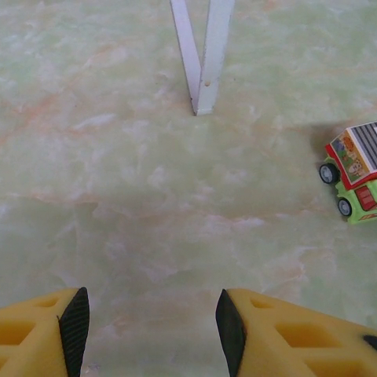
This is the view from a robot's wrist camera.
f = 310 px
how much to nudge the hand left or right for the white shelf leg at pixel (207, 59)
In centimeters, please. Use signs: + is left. -2.7
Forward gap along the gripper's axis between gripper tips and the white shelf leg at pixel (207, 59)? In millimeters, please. 110
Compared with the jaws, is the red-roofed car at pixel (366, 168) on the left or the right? right
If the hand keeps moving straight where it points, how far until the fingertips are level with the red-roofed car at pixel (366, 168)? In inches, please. 3.1
